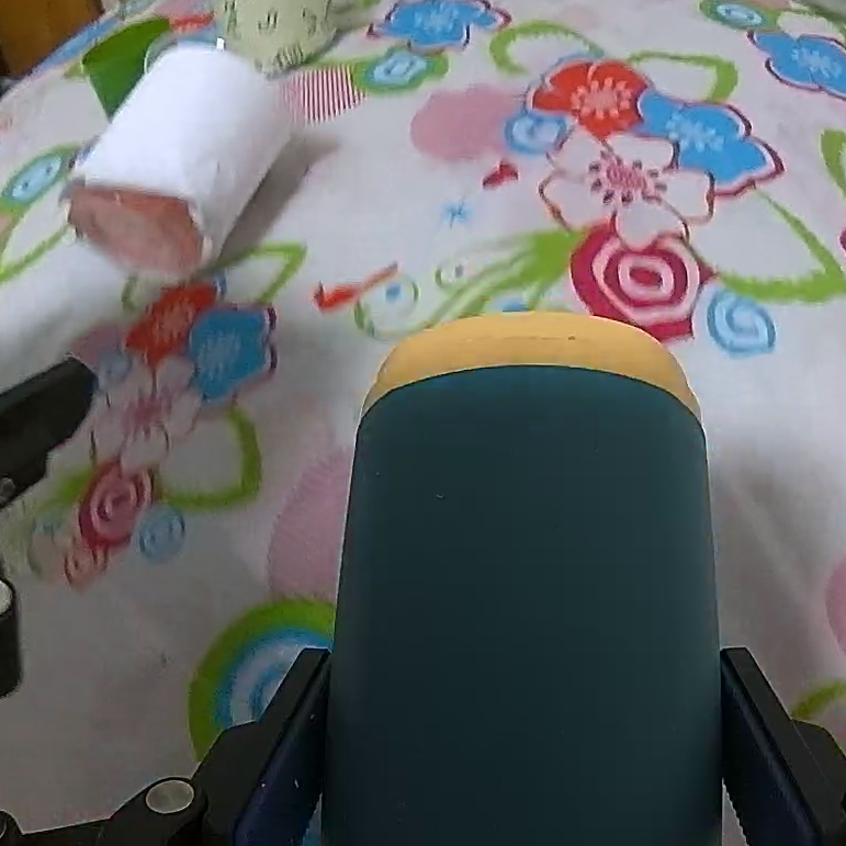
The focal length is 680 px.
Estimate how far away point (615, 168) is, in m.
0.247
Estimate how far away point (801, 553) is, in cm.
17.5
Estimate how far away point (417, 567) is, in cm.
9.4
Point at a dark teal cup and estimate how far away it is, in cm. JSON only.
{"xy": [526, 787], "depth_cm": 7.9}
